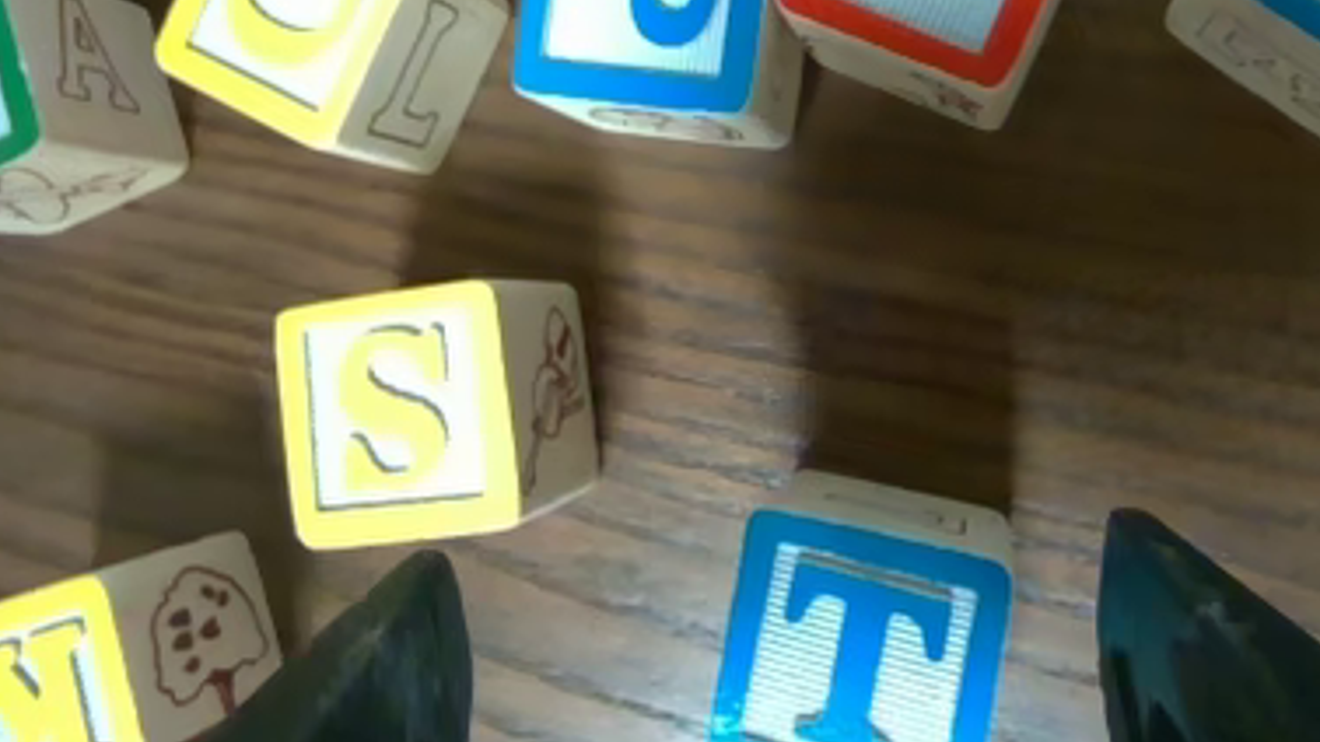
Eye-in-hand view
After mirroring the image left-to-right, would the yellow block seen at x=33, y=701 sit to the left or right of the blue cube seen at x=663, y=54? right
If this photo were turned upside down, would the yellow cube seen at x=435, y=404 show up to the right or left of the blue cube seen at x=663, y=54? right
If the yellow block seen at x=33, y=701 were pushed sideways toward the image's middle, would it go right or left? right
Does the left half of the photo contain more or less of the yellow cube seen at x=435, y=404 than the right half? more
